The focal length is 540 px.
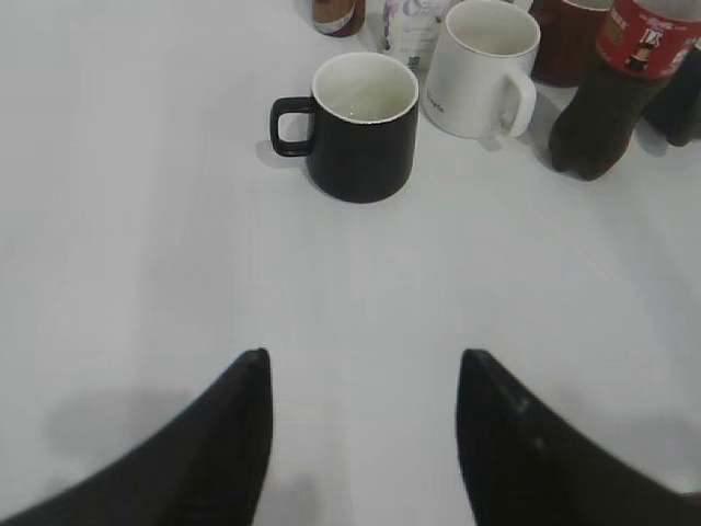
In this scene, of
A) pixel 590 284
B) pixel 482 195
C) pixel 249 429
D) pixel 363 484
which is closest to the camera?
pixel 249 429

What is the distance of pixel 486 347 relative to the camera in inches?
14.55

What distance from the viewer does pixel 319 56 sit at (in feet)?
1.801

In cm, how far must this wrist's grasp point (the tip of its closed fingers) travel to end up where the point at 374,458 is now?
22.5

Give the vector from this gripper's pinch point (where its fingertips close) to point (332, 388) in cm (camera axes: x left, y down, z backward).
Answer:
(1.5, 5.7, -22.9)

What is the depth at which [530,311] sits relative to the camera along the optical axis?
15.27 inches

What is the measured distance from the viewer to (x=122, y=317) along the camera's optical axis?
370 millimetres

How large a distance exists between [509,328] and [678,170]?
0.238 metres

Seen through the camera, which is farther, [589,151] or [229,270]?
[589,151]

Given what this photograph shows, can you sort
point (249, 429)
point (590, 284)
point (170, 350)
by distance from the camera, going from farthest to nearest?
1. point (590, 284)
2. point (170, 350)
3. point (249, 429)

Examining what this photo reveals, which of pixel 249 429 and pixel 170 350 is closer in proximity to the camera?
pixel 249 429

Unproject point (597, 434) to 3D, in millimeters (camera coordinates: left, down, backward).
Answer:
(-154, 118, -340)

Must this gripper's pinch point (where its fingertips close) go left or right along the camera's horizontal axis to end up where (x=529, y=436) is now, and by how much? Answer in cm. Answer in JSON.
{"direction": "right", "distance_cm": 2.4}

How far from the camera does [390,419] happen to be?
33.9 cm

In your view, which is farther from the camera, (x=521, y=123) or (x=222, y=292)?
(x=521, y=123)

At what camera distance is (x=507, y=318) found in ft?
1.258

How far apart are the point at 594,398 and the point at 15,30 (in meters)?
0.622

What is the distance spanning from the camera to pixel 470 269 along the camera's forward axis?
1.334ft

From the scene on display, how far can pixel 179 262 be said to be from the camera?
398mm

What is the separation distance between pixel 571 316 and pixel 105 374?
31.8cm

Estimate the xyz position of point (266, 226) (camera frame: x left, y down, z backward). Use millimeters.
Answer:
(66, -14, -421)

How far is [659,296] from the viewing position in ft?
1.314

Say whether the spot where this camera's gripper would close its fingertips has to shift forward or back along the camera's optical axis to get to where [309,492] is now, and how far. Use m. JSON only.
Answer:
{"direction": "forward", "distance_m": 0.192}

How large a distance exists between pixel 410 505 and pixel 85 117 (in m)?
0.412

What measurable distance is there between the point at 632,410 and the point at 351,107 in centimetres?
30.3

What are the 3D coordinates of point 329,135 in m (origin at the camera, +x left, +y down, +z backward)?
(0.016, -0.080, -0.392)

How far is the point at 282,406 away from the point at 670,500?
29.5cm
